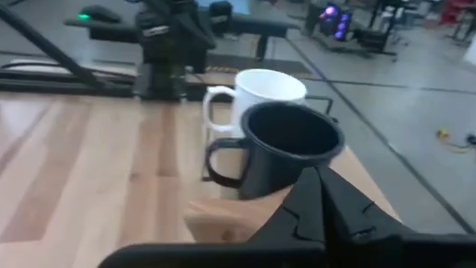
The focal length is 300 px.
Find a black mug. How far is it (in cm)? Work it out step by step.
Location: (292, 143)
Edge pixels: (211, 178), (325, 116)
Size in the image = sqrt((325 - 211)^2 + (178 - 116)^2) = 130 px
True size ≈ 13.4 cm
Depth = focal length * true size / size in the image = 300 * 13.4 / 130 = 30.9 cm
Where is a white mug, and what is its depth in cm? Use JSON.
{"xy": [262, 85], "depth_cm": 37.1}
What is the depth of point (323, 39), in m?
4.676
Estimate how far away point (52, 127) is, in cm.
57.4
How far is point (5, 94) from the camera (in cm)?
63.2
